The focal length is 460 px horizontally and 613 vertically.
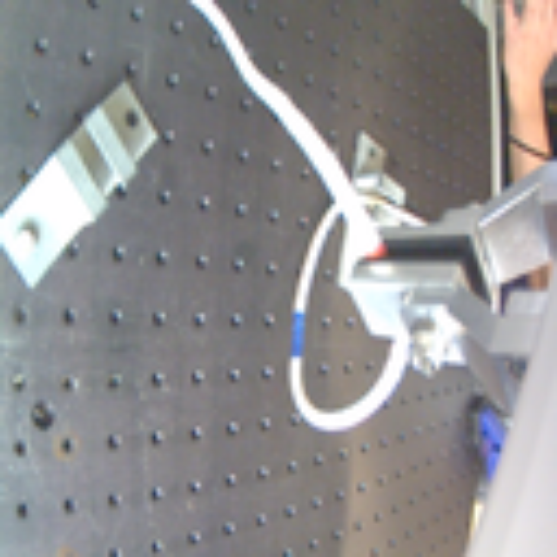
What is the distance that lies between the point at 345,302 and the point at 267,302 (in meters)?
0.071

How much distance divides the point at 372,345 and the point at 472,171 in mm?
205

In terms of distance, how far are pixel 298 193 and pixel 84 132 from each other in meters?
0.141

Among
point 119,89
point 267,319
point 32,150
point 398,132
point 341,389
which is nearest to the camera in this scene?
point 32,150

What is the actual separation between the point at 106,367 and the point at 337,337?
16.5 centimetres

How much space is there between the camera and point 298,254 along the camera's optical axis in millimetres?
302

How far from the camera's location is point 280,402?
11.67 inches

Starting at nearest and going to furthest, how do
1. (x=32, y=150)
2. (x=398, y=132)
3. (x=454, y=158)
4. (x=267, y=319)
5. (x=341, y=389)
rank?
(x=32, y=150) → (x=267, y=319) → (x=341, y=389) → (x=398, y=132) → (x=454, y=158)

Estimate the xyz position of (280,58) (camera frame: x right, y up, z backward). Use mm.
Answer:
(3, 110, -290)

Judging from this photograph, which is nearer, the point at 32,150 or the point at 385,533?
the point at 32,150

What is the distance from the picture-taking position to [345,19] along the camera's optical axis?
328mm

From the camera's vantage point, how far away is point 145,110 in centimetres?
23.5

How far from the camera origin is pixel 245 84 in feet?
0.898

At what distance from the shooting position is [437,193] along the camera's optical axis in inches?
15.99

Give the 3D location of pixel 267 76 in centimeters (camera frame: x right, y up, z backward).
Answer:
(-0.5, 9.8, -28.4)

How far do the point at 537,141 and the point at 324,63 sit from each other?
0.563 metres

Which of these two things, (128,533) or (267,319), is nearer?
(128,533)

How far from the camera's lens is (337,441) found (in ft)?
1.083

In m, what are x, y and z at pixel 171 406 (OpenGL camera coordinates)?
(-0.058, -0.052, -0.249)

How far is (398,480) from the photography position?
378 mm

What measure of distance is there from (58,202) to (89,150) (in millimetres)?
25

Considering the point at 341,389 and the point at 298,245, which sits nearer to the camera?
the point at 298,245

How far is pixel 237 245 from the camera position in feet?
0.896
